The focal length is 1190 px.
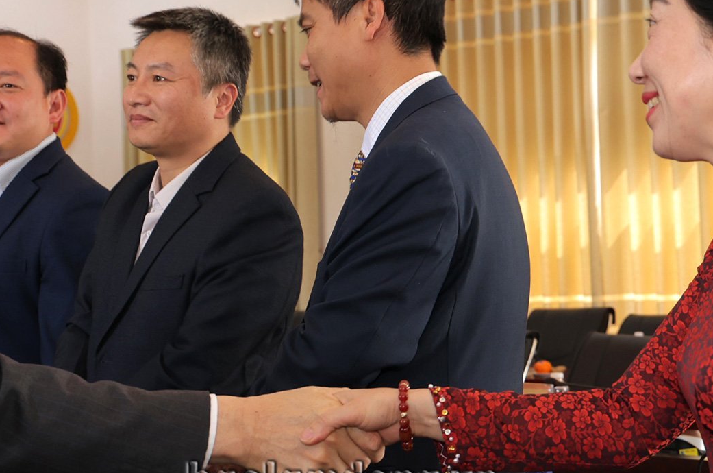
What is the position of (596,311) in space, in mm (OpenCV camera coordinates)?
(1181, 367, 5888)

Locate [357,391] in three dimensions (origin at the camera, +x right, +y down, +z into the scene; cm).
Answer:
(0, 22, 172)

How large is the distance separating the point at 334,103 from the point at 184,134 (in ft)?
1.97

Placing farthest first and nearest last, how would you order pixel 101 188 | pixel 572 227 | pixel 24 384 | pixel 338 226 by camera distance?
pixel 572 227, pixel 101 188, pixel 338 226, pixel 24 384

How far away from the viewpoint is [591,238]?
21.0 feet

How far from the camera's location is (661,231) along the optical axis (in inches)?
243

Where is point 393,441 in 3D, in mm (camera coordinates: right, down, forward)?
(53, 295, 1727)

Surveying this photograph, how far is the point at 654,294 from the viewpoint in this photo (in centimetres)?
621

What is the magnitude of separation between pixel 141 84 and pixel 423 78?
877 millimetres

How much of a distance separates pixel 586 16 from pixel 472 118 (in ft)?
15.3

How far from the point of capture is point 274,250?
243cm

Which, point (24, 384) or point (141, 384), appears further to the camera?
point (141, 384)

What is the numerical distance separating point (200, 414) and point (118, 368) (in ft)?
3.20

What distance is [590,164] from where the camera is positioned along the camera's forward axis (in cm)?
644

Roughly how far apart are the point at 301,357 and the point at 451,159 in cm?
38

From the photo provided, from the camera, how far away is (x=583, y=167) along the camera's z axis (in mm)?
6470

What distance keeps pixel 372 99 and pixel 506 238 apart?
377 millimetres

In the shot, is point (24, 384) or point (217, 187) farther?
point (217, 187)

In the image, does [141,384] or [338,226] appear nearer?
[338,226]

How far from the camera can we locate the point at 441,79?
80.4 inches

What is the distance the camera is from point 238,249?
7.89ft

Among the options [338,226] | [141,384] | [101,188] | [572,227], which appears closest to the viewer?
[338,226]

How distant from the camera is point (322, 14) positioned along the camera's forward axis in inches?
84.4
